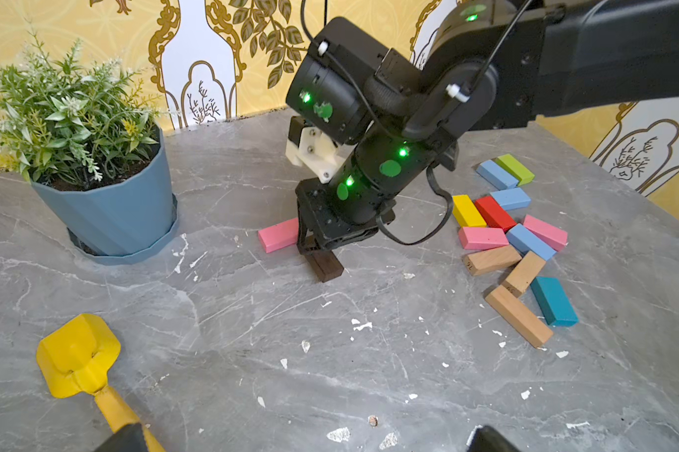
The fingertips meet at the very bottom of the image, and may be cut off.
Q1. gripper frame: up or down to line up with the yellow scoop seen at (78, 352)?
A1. down

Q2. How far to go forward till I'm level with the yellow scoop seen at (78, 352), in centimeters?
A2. roughly 18.3 cm

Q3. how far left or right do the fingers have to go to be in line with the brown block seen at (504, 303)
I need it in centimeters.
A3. right: 24.8 cm

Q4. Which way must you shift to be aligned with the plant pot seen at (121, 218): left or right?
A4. left

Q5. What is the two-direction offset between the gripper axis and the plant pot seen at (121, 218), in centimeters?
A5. left: 18.6 cm, down: 3.7 cm

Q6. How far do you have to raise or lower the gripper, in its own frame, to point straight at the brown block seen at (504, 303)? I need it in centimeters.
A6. down: 14.5 cm

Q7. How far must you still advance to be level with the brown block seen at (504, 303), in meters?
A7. roughly 0.273 m

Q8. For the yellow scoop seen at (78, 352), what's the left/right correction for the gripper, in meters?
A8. left: 0.214 m

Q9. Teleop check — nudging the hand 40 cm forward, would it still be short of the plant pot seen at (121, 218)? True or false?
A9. false

